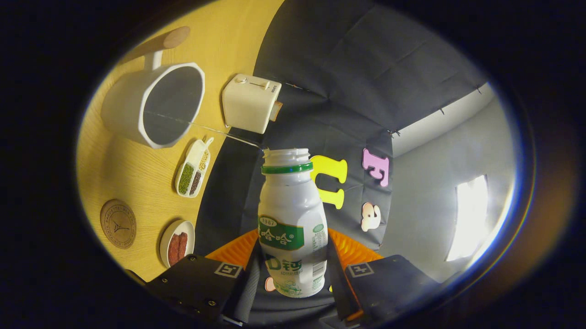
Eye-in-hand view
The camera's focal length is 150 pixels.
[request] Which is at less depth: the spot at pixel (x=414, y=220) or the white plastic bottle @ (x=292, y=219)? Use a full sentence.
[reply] Between the spot at pixel (x=414, y=220) and the white plastic bottle @ (x=292, y=219), the lens is nearest to the white plastic bottle @ (x=292, y=219).
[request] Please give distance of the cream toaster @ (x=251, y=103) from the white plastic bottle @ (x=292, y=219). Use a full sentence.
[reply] The estimated distance from the white plastic bottle @ (x=292, y=219) to the cream toaster @ (x=251, y=103) is 65.7 centimetres.
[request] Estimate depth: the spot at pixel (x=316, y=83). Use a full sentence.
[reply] Measured from the camera, the spot at pixel (x=316, y=83) is 106.1 centimetres away.
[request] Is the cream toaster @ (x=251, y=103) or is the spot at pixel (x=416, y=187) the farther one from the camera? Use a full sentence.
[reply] Looking at the cream toaster @ (x=251, y=103) and the spot at pixel (x=416, y=187), the one further back is the spot at pixel (x=416, y=187).
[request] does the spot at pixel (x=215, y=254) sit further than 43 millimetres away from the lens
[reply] yes
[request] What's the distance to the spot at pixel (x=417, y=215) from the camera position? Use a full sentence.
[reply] The spot at pixel (x=417, y=215) appears at a camera distance of 161.7 centimetres.
